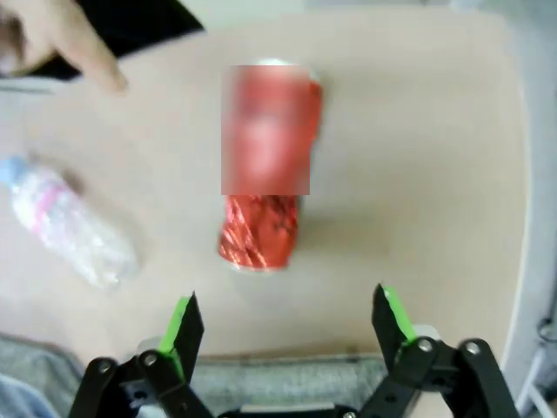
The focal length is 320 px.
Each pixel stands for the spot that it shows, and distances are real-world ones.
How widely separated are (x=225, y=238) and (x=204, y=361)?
14.8 centimetres

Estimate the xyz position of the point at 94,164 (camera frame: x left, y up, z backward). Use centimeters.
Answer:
(16.1, 4.6, -24.9)

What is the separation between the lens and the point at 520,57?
181 mm

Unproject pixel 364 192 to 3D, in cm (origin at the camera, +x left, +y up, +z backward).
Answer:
(-6.3, 1.7, -22.3)

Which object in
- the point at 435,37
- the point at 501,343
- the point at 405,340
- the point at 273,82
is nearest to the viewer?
the point at 405,340

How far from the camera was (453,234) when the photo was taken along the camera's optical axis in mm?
219

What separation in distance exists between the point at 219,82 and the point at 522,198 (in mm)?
255

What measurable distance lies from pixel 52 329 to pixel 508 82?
53.8 centimetres

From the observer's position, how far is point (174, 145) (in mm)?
235

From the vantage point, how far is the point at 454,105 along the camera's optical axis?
0.199 meters

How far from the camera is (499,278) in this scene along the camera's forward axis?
22.0cm

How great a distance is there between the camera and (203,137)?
0.756 feet

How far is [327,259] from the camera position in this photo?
238mm

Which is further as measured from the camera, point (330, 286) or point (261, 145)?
point (330, 286)

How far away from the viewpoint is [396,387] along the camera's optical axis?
75 millimetres

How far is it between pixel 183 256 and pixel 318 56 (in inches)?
7.37

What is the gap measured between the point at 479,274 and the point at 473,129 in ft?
0.381

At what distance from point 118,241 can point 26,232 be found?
0.542 feet

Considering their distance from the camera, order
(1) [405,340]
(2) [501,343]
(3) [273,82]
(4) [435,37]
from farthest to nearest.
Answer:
(2) [501,343]
(4) [435,37]
(3) [273,82]
(1) [405,340]

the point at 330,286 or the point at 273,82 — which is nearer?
the point at 273,82

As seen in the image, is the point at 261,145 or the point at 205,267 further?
the point at 205,267

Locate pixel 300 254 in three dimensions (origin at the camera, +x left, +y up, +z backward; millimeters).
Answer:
(-18, -29, -240)

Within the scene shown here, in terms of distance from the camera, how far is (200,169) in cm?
23.6
